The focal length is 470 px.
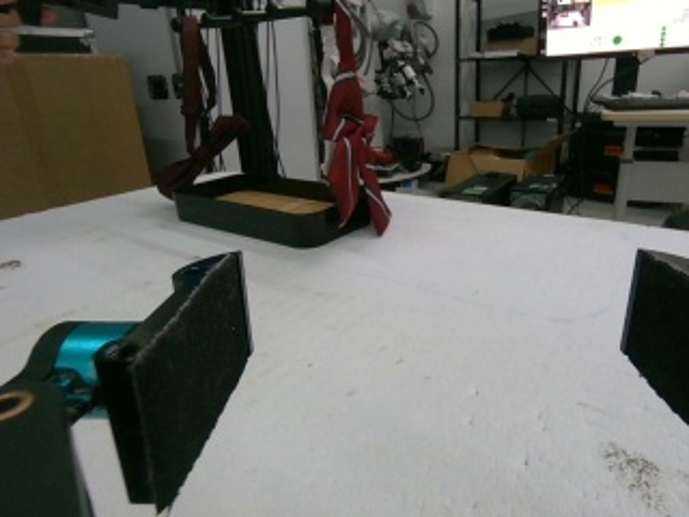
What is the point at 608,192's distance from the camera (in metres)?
2.554

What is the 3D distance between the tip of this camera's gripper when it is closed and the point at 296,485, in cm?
10.1

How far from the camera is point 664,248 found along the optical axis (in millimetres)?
337

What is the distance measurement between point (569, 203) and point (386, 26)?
5.460 ft

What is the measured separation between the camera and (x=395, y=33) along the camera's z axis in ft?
10.226

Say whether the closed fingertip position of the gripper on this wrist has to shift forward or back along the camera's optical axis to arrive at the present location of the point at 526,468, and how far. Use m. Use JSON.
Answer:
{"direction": "forward", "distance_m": 0.053}

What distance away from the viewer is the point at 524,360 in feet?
0.731

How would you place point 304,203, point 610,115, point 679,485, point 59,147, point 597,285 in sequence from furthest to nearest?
point 59,147, point 610,115, point 304,203, point 597,285, point 679,485

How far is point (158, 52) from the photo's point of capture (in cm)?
214.6

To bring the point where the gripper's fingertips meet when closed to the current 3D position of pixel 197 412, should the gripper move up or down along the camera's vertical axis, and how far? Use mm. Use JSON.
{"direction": "down", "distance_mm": 19}

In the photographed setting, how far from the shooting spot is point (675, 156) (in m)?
2.181

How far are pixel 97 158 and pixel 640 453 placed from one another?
2117 millimetres

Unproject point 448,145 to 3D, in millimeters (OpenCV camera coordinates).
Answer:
(776, -837, 3405)

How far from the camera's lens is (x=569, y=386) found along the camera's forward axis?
0.202 m

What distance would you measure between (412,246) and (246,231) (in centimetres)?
15.5

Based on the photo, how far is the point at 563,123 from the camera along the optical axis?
8.813ft

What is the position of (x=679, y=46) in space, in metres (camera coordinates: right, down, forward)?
(1.044, -0.664, 1.358)

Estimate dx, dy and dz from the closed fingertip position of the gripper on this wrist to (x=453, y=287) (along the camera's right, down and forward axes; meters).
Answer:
(0.053, 0.013, 0.194)

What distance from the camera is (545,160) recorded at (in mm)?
2538

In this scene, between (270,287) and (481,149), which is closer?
(270,287)

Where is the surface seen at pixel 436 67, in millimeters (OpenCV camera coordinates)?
(653, -1355, 3269)

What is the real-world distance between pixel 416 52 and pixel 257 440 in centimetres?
331.4

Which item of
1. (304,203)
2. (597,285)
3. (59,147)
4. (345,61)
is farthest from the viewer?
(59,147)

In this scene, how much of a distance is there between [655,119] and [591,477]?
1340mm

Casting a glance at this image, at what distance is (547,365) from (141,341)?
0.202 m

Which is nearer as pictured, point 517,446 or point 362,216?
point 517,446

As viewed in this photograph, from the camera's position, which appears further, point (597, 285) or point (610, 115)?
point (610, 115)
